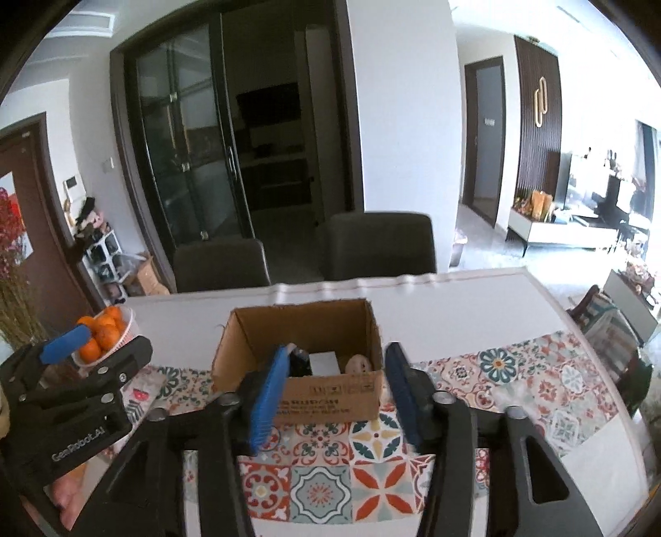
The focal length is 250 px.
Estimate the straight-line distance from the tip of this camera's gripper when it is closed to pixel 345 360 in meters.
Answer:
0.366

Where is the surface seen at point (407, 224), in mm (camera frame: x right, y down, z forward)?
(245, -201, 812)

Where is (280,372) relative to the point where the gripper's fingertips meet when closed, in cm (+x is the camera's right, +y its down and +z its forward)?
(-2.4, 0.2, -2.5)

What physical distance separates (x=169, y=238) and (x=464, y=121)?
12.072ft

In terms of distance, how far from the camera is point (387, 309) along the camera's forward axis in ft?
1.984

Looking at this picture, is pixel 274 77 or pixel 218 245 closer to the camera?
pixel 218 245

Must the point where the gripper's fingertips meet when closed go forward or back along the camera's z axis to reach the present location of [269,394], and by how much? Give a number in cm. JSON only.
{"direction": "back", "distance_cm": 4.3}

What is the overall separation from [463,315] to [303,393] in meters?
0.437

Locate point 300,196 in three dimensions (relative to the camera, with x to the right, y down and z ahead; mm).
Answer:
(-447, -1187, 3258)

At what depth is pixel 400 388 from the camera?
0.091 metres

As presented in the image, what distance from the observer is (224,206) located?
151.3cm

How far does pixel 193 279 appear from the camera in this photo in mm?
775

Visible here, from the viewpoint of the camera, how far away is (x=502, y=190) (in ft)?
7.370

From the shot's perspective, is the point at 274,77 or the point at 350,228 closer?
the point at 350,228

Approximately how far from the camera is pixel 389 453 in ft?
1.083

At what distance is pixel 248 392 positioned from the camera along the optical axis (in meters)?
0.082

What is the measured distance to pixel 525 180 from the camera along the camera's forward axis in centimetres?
193.7

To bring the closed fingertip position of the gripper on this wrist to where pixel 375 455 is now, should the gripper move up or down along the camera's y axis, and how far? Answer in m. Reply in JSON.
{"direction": "down", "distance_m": 0.230}

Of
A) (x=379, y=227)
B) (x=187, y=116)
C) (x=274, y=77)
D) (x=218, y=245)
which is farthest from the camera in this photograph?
(x=274, y=77)

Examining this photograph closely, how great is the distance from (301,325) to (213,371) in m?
0.174

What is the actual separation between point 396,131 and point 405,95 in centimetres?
22.8

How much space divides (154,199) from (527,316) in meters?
2.099

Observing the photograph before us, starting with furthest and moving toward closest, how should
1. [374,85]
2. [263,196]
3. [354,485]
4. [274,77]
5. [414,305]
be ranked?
[263,196] → [274,77] → [374,85] → [414,305] → [354,485]

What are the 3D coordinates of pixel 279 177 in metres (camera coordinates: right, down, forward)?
(-0.718, -1.415, 3.107)

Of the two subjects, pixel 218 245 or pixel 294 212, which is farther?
pixel 294 212

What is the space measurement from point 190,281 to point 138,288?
123.2 cm

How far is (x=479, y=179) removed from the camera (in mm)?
2984
